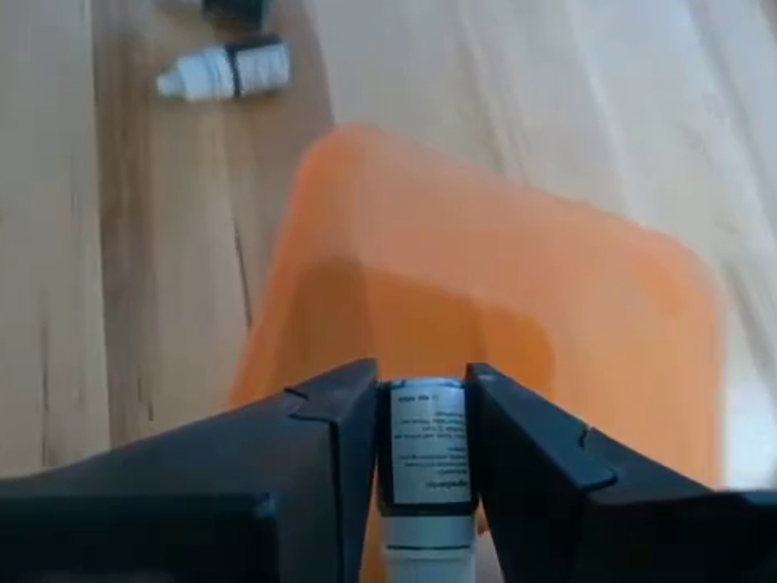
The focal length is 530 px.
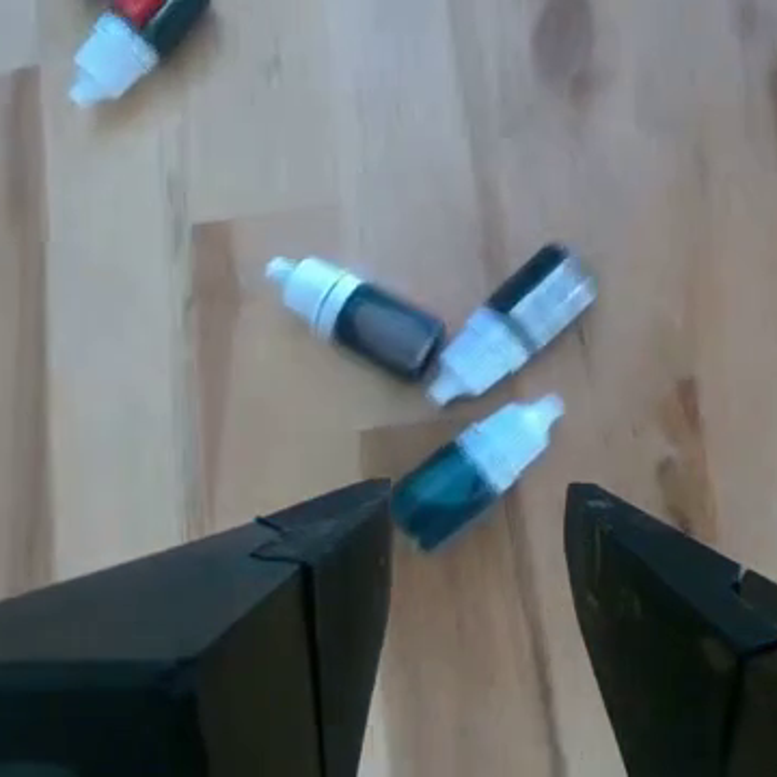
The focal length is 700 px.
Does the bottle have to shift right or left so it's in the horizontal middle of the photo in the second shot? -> left
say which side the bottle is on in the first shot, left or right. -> left
